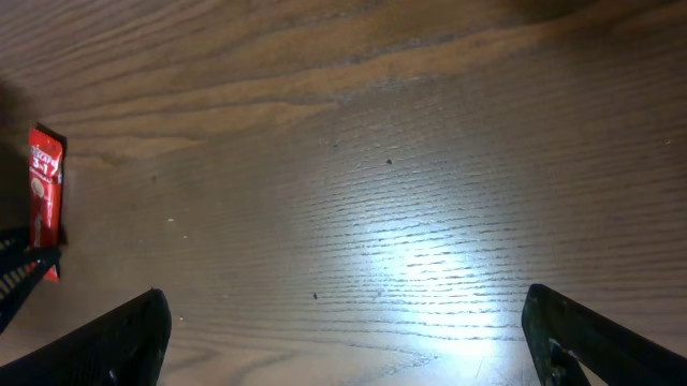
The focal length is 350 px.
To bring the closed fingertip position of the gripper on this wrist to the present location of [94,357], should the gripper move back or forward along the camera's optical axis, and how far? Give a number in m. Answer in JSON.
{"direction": "back", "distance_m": 0.026}

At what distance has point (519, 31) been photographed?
0.554 ft

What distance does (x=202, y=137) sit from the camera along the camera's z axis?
0.801ft

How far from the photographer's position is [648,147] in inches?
6.57

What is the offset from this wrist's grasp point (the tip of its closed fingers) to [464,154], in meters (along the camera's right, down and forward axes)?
(0.069, -0.055, 0.099)

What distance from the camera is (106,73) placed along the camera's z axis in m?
0.253

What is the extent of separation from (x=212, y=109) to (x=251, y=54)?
4.8 centimetres

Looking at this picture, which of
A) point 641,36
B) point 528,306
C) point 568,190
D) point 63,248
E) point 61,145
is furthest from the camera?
point 63,248

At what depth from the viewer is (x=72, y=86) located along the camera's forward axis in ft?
0.876

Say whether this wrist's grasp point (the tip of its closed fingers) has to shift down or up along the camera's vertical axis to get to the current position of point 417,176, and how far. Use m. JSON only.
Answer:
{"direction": "up", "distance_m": 0.044}

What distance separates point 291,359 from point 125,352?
22.8 centimetres

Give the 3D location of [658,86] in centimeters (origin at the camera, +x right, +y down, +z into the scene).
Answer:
(14.6, -4.9, 15.9)

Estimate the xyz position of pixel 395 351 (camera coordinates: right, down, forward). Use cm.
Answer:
(4.0, 11.4, 24.9)

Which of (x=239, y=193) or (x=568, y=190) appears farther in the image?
(x=239, y=193)

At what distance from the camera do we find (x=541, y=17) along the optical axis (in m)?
0.164

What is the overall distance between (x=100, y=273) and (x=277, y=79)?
26.3 centimetres

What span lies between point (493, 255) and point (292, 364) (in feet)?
0.602

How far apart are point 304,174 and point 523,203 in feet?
0.431

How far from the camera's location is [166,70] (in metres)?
0.237

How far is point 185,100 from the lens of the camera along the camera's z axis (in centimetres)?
23.9

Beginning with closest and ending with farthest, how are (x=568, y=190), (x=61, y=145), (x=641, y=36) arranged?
(x=641, y=36) → (x=568, y=190) → (x=61, y=145)

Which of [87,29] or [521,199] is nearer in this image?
[521,199]

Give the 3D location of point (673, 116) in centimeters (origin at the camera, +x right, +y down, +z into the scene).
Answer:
(15.5, -3.5, 16.0)

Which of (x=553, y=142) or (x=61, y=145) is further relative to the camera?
(x=61, y=145)

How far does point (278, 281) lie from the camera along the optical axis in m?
0.262

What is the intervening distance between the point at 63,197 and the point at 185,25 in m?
0.206

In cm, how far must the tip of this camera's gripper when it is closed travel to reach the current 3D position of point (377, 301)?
15.4
